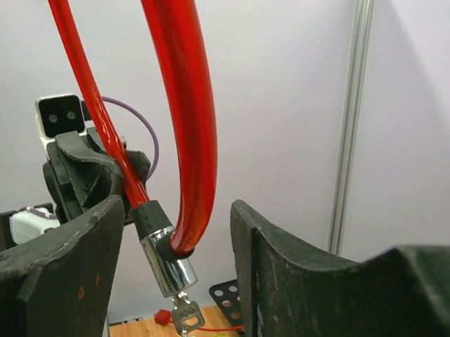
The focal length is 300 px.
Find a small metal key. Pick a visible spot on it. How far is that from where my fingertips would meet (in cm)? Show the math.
Where the fingertips would meet: pixel (176, 203), depth ≈ 14.9 cm
Small metal key: pixel (185, 314), depth ≈ 17.9 cm
Forward = object depth - fingertip depth = 17.9 - 14.9 = 3.0 cm
Right of the fingertips ≈ 0.5 cm
Down from the fingertips ≈ 7.0 cm
Straight-line distance = √(forward² + right² + down²) = √(3.0² + 0.5² + 7.0²) = 7.6 cm
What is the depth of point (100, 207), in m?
0.125
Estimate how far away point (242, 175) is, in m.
0.836
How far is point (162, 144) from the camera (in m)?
0.752
